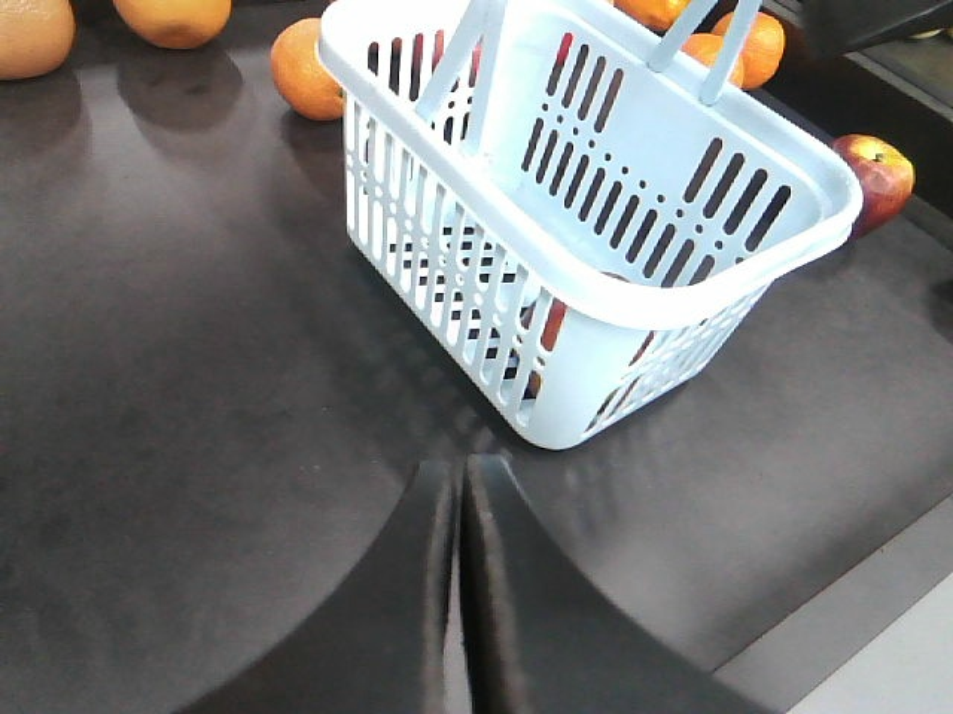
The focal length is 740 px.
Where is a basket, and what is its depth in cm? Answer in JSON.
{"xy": [581, 207], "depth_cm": 55.7}
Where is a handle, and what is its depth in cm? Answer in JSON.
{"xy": [722, 67], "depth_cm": 42.3}
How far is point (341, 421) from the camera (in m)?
0.43
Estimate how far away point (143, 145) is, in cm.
57.7
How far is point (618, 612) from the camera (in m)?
0.07
